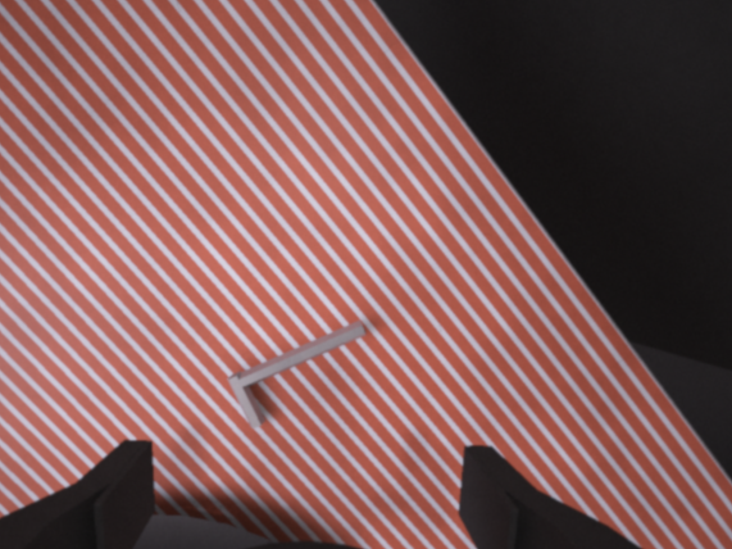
Lining up the fingers on the surface at (577, 364) means moving them 0.14 m right and 0.01 m up.
In the wrist camera image, the vertical offset of the surface at (154, 205) from the gripper's pointing line is 0.09 m up.
The end effector reaches the hex key at (286, 363) with its fingertips after moving 0.01 m left, 0.01 m up and 0.07 m forward.
Horizontally, the surface at (154, 205) is offset from the gripper to the left.
